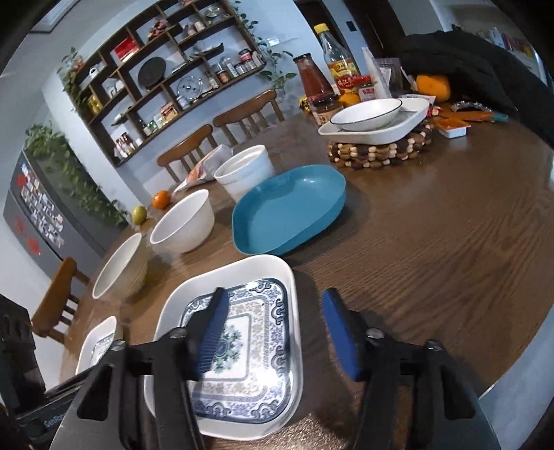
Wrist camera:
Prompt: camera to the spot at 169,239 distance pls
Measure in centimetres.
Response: I'd say 26 cm.

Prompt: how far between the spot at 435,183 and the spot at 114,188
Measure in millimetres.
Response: Roughly 1797 mm.

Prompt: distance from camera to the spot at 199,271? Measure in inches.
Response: I'd say 10 in.

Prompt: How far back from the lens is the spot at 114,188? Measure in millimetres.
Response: Estimated at 1259 mm.

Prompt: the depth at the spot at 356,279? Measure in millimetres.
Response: Depth: 149 mm.

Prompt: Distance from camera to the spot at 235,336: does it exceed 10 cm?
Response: yes

